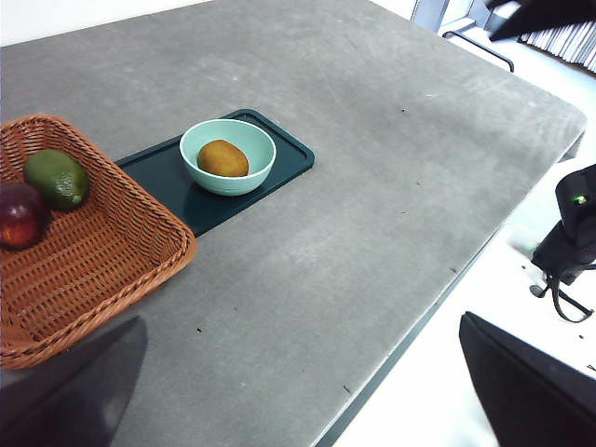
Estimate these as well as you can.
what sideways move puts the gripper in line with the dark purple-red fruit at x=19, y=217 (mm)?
left by 280 mm
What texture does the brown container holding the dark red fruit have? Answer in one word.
Woven
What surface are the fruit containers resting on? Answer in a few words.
A grey tabletop
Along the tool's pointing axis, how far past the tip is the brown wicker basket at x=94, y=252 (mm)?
about 315 mm
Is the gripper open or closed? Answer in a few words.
It is open
